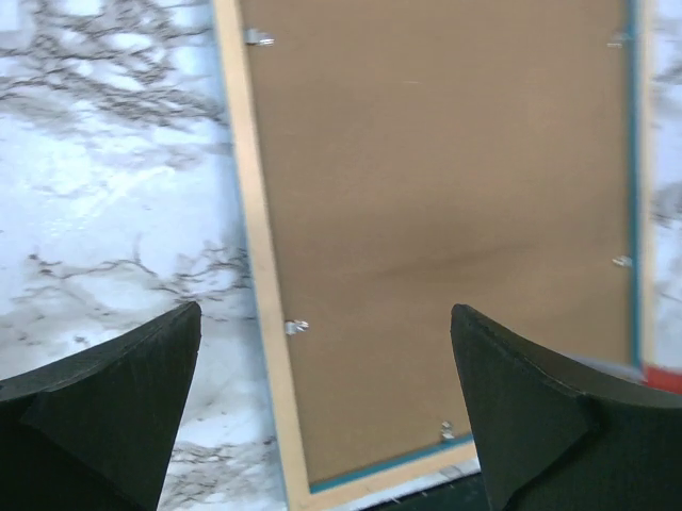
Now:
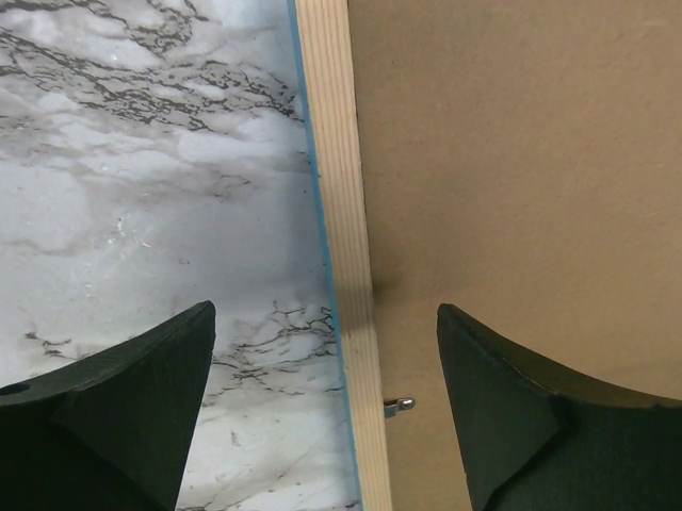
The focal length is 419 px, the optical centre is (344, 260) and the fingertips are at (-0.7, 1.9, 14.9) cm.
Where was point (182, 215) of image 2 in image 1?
[150, 177]
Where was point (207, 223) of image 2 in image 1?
[165, 183]
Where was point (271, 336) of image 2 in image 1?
[203, 269]
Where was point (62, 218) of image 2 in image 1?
[74, 173]
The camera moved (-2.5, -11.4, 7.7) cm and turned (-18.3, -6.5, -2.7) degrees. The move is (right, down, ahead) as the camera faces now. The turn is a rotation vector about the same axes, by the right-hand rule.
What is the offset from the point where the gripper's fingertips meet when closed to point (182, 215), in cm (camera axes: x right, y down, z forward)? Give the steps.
In image 1: (150, 177)
Lens distortion: small
Without the rotation = (150, 177) rotated by (18.3, 6.5, 2.7) degrees = (193, 22)
Shift in y = 22 - 215 = -193 px
Pixels from centre = 22 - 260 = -238 px
Depth = (focal length × move down - pixels from centre × move ahead) / shift = (419 × (-11.4) - (-238) × 7.7) / (-193) = (-4776.6 - (-1832.6)) / (-193) = -2944 / (-193) = 15.3 cm
Right of the camera = (x - centre x) × depth / focal length = (182 - 344) × 15.3 / 419 = -5.9 cm
Down from the camera = (y - centre y) × depth / focal length = (215 - 260) × 15.3 / 419 = -1.6 cm
Offset = (right, down, depth) - fingertips = (-5.9, -1.6, 15.3) - (-0.7, 1.9, 14.9) = (-5.2, -3.5, 0.4) cm
Between the fingers? no
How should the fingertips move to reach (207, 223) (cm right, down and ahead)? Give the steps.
In image 1: (165, 183)
Lens distortion: small
Without the rotation = (165, 183) rotated by (18.3, 6.5, 2.7) degrees = (209, 29)
Shift in y = 29 - 223 = -194 px
Pixels from centre = 29 - 260 = -231 px
Depth = (focal length × move down - pixels from centre × move ahead) / shift = (419 × (-11.4) - (-231) × 7.7) / (-194) = (-4776.6 - (-1778.7)) / (-194) = -2997.9 / (-194) = 15.5 cm
Right of the camera = (x - centre x) × depth / focal length = (207 - 344) × 15.5 / 419 = -5.1 cm
Down from the camera = (y - centre y) × depth / focal length = (223 - 260) × 15.5 / 419 = -1.4 cm
Offset = (right, down, depth) - fingertips = (-5.1, -1.4, 15.5) - (-0.7, 1.9, 14.9) = (-4.4, -3.3, 0.6) cm
Between the fingers? no
